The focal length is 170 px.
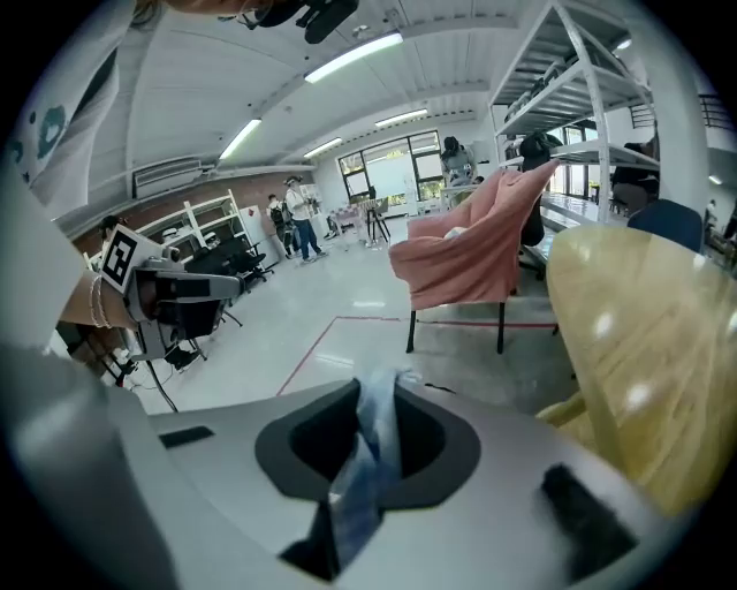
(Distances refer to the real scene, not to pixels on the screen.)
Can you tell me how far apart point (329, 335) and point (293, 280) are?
1.756 meters

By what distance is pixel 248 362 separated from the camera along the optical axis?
115.9cm

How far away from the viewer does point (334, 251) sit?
11.729 ft

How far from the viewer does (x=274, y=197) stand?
343.8cm

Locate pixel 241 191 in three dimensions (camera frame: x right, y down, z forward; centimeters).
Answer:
(-335.2, -260.6, 341.1)

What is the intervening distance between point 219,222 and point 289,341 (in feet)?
11.497

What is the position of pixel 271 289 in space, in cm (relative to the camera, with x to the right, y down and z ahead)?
(-161.1, -6.8, 251.8)

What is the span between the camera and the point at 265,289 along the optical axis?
2.588m

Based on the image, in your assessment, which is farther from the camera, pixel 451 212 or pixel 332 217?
pixel 332 217

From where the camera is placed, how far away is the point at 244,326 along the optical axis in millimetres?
1681

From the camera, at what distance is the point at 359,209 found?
8.976ft

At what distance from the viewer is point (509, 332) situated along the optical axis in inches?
33.58

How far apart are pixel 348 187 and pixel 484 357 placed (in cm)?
603.1

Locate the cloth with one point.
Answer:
(365,461)

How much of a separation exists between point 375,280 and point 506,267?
1.392 meters

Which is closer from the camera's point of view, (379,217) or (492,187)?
(492,187)

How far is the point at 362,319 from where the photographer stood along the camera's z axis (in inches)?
52.35

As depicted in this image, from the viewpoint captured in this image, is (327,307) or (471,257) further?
(327,307)
